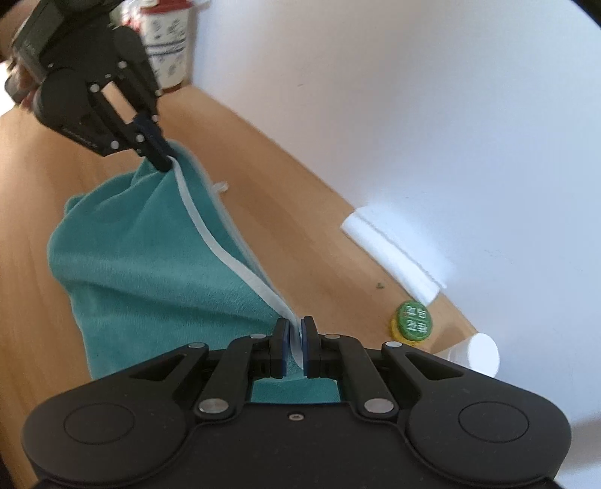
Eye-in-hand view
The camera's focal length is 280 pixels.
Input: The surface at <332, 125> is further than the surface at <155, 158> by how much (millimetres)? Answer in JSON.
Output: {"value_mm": 68}
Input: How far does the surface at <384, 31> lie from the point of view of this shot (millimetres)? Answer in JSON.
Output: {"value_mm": 177}
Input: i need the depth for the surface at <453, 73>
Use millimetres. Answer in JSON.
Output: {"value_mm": 164}
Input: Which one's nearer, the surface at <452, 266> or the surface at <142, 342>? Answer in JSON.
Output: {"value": "surface at <142, 342>"}
